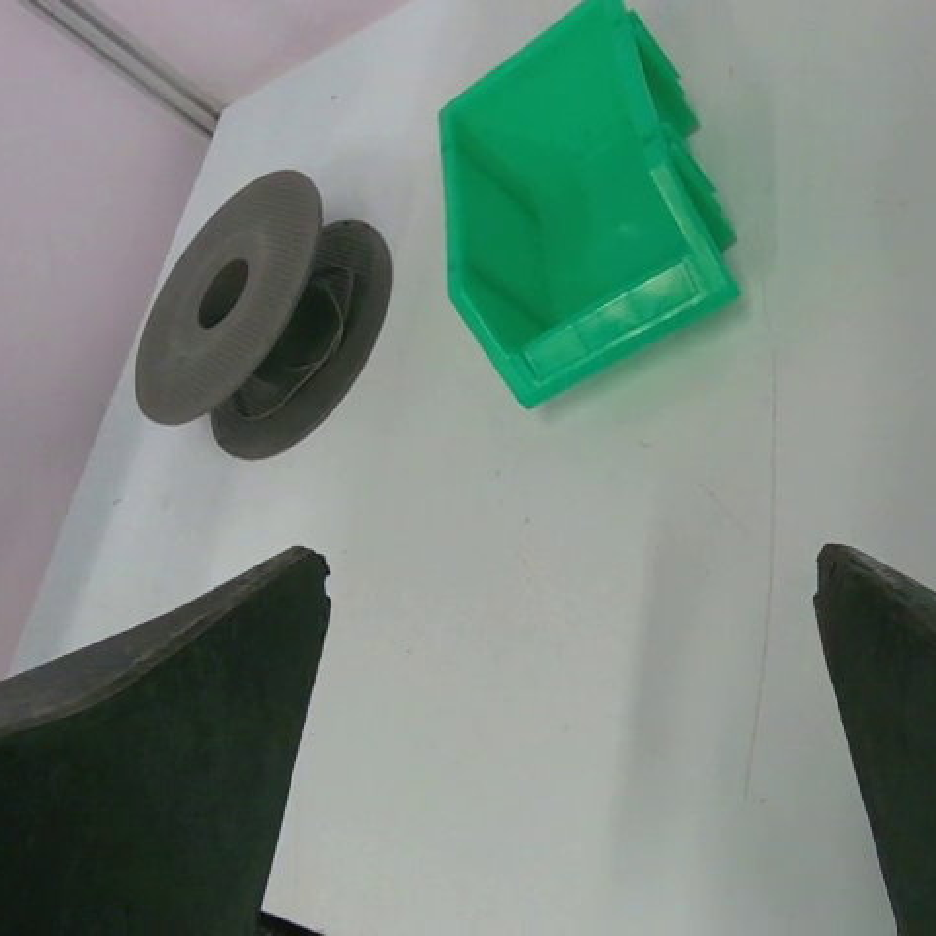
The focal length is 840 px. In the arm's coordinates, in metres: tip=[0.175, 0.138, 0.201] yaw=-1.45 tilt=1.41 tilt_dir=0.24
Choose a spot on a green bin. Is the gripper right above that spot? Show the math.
Green bin: at (591, 234)
Spot straight below the gripper: (906, 730)
Error right in the image ≈ -0.117 m
Error up in the image ≈ 0.280 m
Image right, in the arm's axes = (cos(yaw), sin(yaw)) = (cos(-1.45), sin(-1.45)) = (0.121, -0.993)
Image up, in the arm's axes = (-sin(yaw), cos(yaw)) = (0.993, 0.121)
Move = error right × image right + error up × image up = -0.117 × (0.121, -0.993) + 0.280 × (0.993, 0.121) = (0.264, 0.150) m
Goal = tip + move = (0.175, 0.138) + (0.264, 0.150) = (0.439, 0.288) m
Distance to move = √(0.264² + 0.150²) = 0.304 m
Lined up (within 0.02 m)? 0.304 ≥ 0.02, so no
